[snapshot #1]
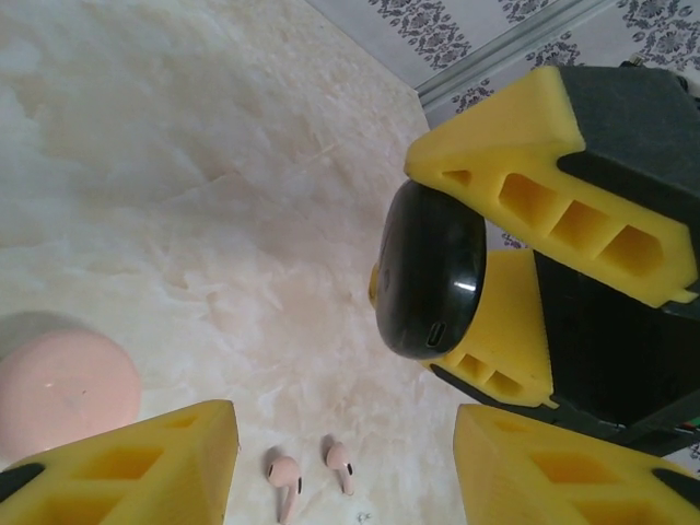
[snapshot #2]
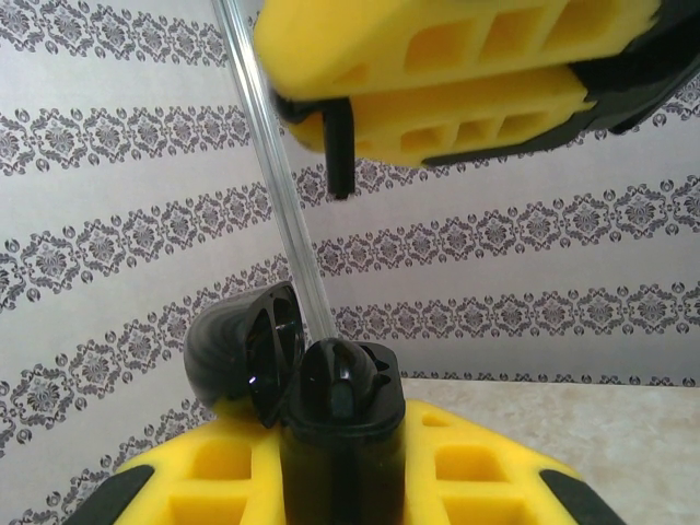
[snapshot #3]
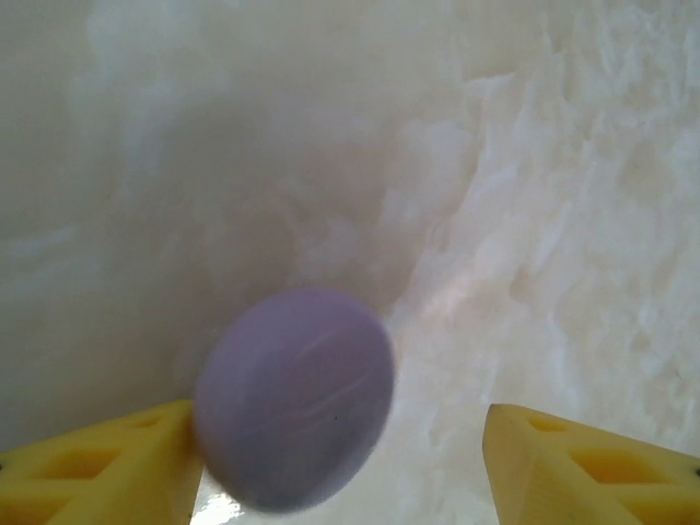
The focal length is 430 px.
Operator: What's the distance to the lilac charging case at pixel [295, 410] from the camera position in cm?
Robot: 8.4 cm.
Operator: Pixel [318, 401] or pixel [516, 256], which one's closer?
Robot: Pixel [318, 401].
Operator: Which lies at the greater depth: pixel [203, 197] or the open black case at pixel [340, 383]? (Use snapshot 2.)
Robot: Pixel [203, 197].
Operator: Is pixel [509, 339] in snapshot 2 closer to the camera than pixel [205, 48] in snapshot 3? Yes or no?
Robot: No.
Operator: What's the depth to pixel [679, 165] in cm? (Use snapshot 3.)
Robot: 18.9 cm.
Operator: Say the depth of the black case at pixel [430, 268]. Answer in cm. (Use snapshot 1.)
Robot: 9.7 cm.
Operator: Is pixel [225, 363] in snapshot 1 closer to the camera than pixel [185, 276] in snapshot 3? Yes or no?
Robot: No.
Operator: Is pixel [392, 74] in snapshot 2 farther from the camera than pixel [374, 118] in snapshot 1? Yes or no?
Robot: No.
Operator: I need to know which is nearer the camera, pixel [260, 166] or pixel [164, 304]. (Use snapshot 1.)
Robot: Pixel [164, 304].
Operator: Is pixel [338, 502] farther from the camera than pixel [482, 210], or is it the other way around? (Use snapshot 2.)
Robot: Pixel [482, 210].
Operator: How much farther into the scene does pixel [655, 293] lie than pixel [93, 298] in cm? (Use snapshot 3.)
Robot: 9.5 cm.
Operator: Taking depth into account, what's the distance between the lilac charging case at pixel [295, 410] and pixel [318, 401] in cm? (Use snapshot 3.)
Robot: 0.5 cm.
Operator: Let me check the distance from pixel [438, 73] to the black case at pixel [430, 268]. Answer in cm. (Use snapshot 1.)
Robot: 74.9 cm.
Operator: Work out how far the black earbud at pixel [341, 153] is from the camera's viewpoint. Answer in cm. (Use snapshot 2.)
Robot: 8.2 cm.
